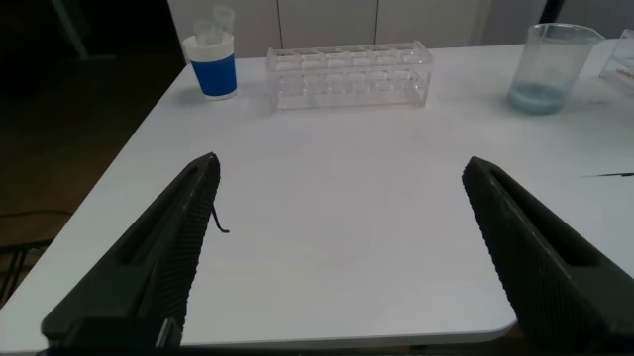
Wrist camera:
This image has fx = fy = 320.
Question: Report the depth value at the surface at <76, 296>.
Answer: About 6.4 centimetres.

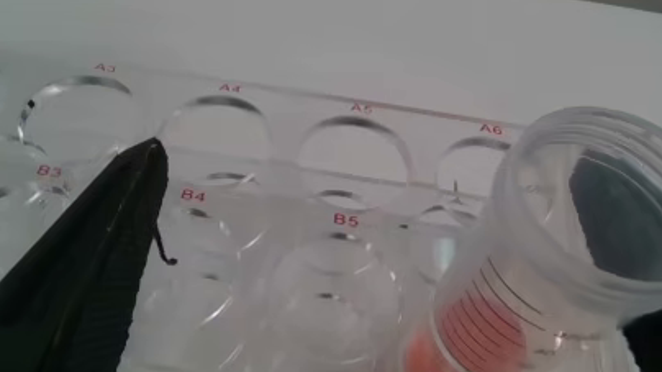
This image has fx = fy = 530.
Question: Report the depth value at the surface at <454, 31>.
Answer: About 27.5 centimetres.

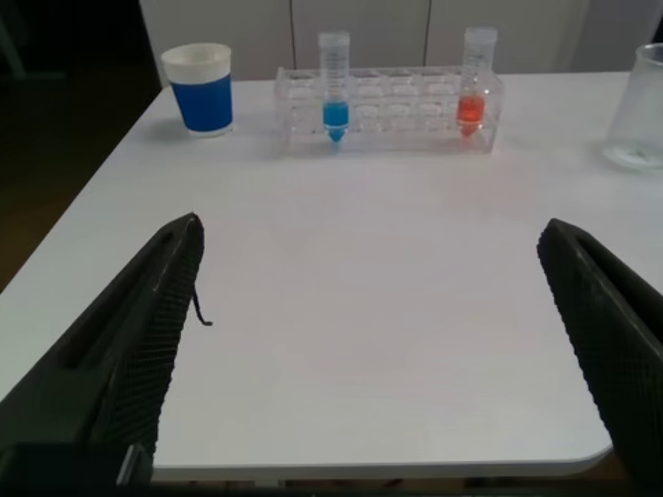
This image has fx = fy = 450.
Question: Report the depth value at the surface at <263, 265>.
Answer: About 36.5 centimetres.

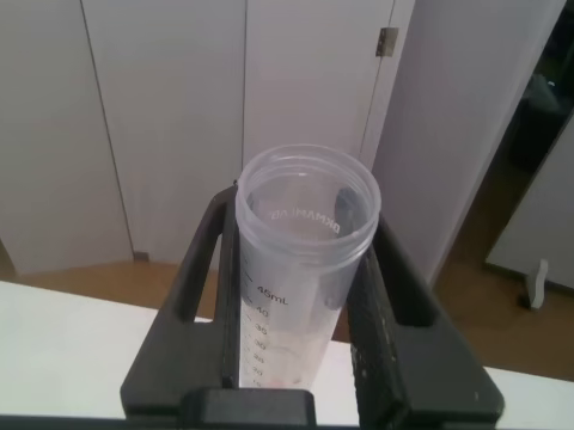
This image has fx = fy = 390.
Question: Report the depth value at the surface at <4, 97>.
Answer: About 95.3 centimetres.

